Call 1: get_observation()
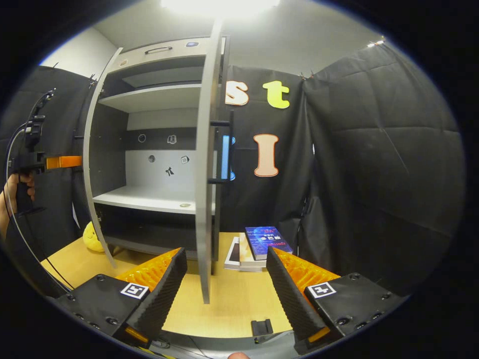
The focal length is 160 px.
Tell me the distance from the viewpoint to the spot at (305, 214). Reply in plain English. It's 986 mm away.
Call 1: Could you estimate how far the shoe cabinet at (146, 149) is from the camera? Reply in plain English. Looks like 675 mm.
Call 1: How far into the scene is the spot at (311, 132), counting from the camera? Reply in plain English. The depth is 1015 mm.
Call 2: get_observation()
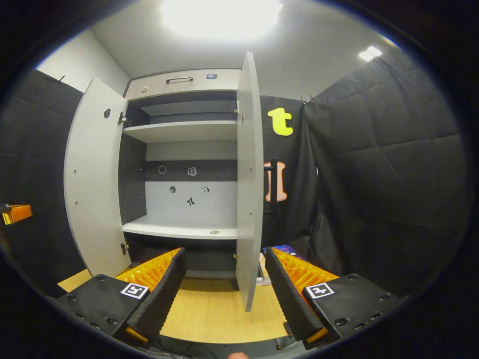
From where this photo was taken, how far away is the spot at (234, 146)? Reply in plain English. I'd estimate 808 mm.
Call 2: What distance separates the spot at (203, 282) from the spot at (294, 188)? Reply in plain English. About 910 mm apart.
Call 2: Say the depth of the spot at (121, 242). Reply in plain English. 447 mm from the camera.
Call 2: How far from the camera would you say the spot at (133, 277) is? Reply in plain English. Looks like 72 mm.
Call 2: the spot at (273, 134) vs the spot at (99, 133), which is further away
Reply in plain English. The spot at (273, 134) is the more distant one.
